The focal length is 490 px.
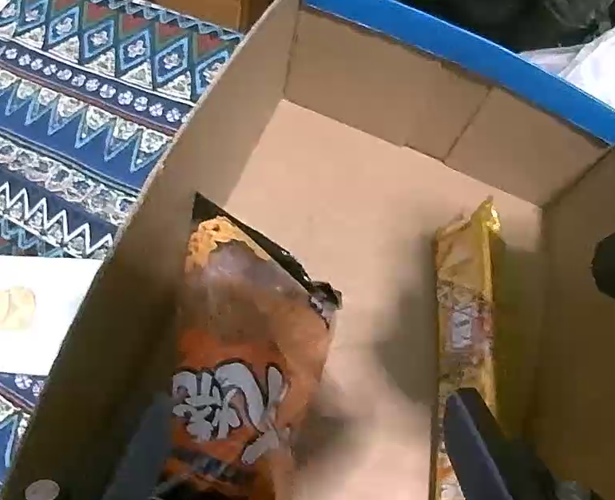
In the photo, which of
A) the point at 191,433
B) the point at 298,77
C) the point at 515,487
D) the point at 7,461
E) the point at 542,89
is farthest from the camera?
the point at 298,77

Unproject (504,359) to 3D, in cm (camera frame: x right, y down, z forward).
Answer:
(12.2, 6.7, 28.1)

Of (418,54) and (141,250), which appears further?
(418,54)

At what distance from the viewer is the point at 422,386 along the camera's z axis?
269 mm

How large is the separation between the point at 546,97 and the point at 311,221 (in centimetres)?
16.5

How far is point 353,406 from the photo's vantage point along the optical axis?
258mm

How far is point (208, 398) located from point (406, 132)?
0.23 meters

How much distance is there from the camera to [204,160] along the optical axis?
22.6cm

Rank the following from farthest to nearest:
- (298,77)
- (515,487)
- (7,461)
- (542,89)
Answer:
1. (298,77)
2. (542,89)
3. (7,461)
4. (515,487)

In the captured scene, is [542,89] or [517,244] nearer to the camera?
[542,89]

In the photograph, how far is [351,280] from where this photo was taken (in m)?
0.29

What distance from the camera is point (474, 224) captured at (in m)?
0.27

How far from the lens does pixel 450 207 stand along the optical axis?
0.33 meters

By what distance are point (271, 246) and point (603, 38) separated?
0.43 meters

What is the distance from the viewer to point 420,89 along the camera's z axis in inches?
11.48

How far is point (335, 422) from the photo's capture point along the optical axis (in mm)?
253

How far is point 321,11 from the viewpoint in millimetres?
265

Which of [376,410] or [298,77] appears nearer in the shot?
[376,410]

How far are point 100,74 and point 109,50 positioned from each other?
0.079 feet

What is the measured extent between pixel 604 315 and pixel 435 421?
0.368ft

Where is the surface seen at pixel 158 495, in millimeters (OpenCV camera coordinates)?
(-55, 91, 159)

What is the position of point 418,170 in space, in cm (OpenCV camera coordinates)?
(7.8, -5.6, 33.6)

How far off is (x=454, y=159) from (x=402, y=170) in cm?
3.9
